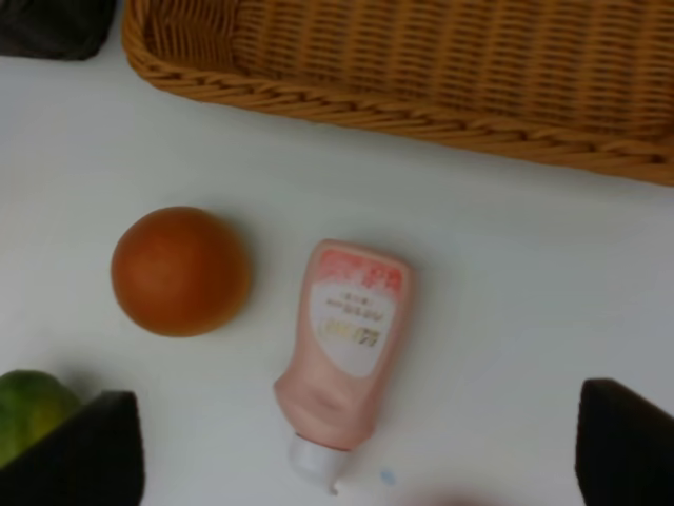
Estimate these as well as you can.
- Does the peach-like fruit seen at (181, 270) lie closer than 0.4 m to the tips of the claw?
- Yep
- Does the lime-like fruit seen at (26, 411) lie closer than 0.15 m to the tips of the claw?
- Nope
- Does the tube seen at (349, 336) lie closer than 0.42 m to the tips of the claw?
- Yep
